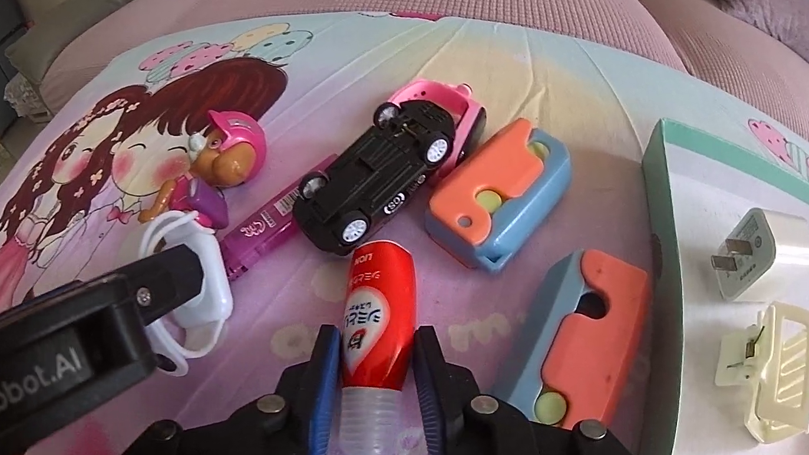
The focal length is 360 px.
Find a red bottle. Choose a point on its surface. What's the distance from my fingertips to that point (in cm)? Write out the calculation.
Where the fingertips would meet: pixel (376, 341), depth ≈ 12.9 cm
Red bottle: pixel (381, 283), depth ≈ 11.5 cm
Forward = object depth - fingertip depth = 11.5 - 12.9 = -1.4 cm
Right of the fingertips ≈ 0.2 cm
Down from the fingertips ≈ -2.3 cm
Total distance = √(forward² + right² + down²) = √((-1.4)² + 0.2² + (-2.3)²) = 2.7 cm
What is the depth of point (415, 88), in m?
0.184
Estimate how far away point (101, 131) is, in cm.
24.2
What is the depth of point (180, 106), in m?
0.233
